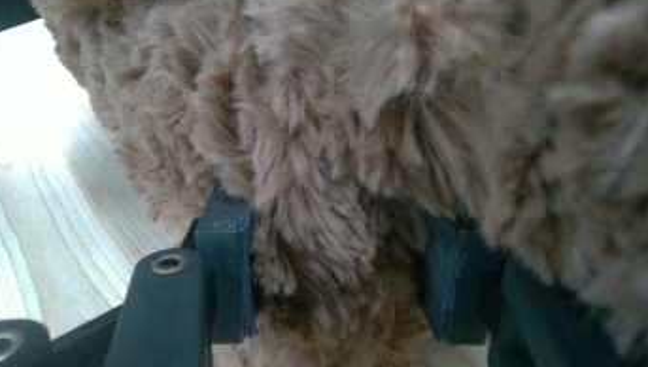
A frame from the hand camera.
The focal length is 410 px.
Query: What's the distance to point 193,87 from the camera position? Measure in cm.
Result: 8.6 cm.
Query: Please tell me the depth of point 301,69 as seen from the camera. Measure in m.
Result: 0.071 m.
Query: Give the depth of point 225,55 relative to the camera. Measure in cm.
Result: 7.9 cm.
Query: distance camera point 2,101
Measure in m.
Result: 0.297 m.
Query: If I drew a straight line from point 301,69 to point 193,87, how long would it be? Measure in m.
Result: 0.028 m.
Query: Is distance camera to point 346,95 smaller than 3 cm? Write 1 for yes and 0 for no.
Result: 0
